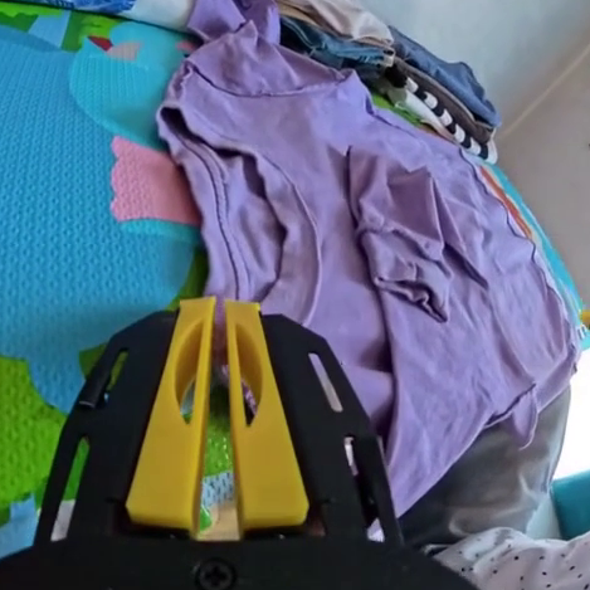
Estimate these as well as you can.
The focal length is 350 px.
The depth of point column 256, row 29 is 53.3 centimetres.
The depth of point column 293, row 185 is 38.5 centimetres.
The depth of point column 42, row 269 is 20.3 centimetres.
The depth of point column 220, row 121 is 40.9 centimetres.
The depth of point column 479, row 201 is 80.5 centimetres.
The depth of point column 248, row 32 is 51.3 centimetres.
